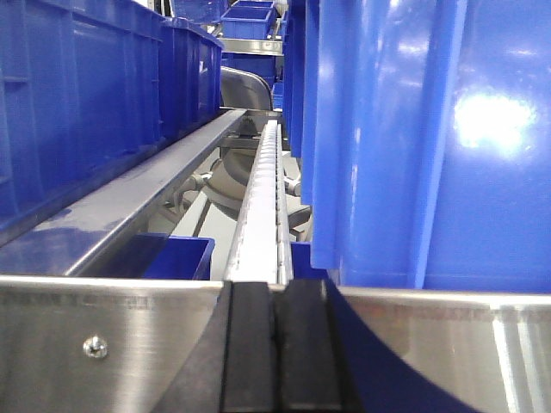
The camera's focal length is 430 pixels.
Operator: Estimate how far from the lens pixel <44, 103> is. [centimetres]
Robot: approx. 28.4 centimetres
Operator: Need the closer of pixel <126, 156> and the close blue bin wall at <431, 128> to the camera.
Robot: the close blue bin wall at <431, 128>
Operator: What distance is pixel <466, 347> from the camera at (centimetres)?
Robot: approx. 19.2 centimetres
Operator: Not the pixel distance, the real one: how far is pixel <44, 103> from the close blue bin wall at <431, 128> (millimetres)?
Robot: approx. 245 millimetres
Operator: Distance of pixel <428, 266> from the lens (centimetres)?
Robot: approx. 19.9 centimetres
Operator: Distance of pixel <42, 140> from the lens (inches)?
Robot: approx. 11.3 inches
